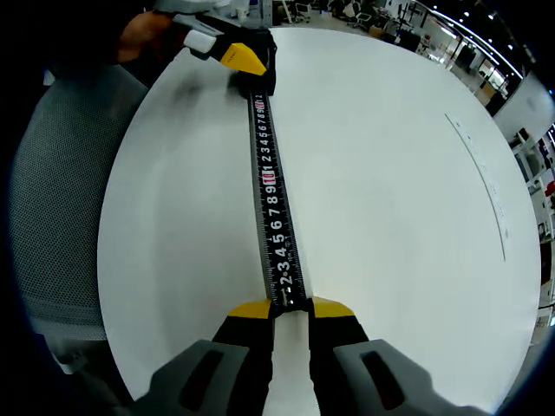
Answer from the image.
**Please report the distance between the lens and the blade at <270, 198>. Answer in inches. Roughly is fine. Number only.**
5

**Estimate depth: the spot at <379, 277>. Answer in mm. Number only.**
131

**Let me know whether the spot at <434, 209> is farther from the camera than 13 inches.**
no

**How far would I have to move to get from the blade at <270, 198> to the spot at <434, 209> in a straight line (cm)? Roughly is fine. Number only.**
17

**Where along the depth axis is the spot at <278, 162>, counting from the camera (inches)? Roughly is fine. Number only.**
6

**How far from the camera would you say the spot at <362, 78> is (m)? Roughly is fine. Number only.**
0.23

